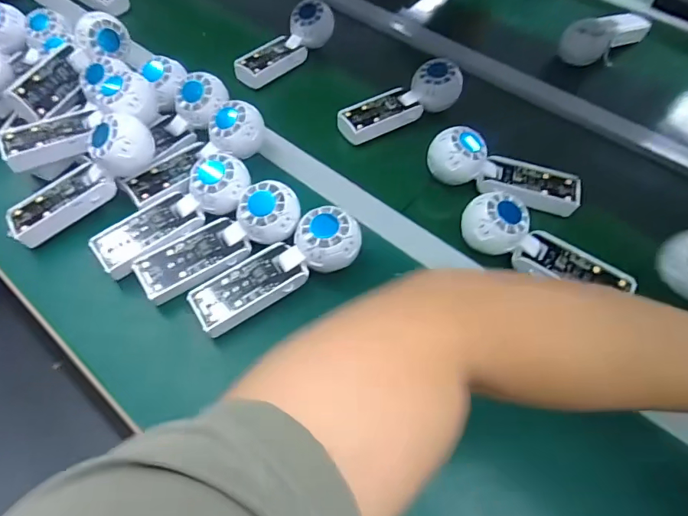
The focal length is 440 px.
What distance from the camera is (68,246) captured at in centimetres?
43.8

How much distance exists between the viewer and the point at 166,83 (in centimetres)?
50.5

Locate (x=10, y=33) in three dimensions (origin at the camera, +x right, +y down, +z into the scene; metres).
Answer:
(-0.449, -0.302, 0.548)

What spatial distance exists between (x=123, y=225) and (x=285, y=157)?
204 mm

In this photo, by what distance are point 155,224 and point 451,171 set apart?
327 mm

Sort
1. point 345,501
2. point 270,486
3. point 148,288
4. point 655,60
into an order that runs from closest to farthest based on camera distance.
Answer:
point 270,486 < point 345,501 < point 148,288 < point 655,60

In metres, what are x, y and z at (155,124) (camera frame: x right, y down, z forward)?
(-0.227, -0.161, 0.507)

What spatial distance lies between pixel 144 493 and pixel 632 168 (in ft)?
2.74

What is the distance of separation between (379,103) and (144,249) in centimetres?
34.4

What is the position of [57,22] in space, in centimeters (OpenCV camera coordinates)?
(-38.6, -31.8, 55.5)

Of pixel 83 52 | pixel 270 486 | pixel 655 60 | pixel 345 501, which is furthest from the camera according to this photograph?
pixel 655 60

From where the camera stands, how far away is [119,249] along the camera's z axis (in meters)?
0.41

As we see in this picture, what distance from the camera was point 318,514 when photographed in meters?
0.15

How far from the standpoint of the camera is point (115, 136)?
0.41m

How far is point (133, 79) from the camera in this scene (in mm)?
452

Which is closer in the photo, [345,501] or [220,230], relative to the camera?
[345,501]

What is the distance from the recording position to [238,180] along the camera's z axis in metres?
0.44

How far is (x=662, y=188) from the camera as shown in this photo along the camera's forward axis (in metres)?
0.69

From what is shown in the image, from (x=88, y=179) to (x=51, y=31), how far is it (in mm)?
271

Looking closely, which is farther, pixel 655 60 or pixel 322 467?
pixel 655 60

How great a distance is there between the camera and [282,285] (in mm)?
403

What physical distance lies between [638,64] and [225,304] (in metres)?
1.34
